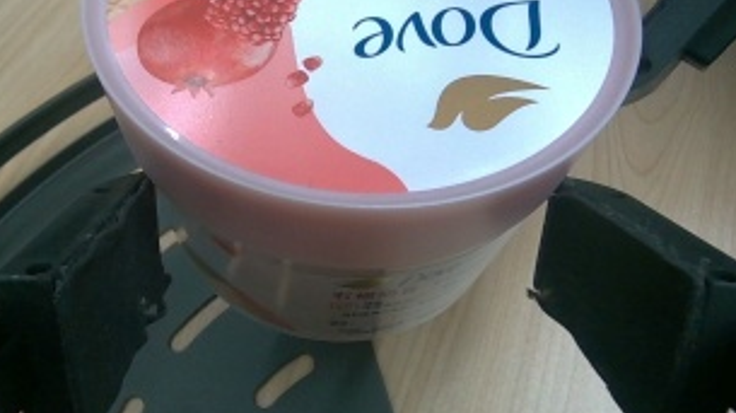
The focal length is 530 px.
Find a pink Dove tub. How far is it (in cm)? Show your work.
Location: (368, 85)
Edge pixels: (119, 119), (609, 119)
Apparent size = 609 - 119 = 490 px
Actual size ≈ 6.6 cm
Distance from the camera = focal length * actual size / apparent size = 530 * 6.6 / 490 = 7.1 cm
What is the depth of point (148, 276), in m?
0.093
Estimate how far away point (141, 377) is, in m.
0.199
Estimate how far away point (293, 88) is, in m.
0.071
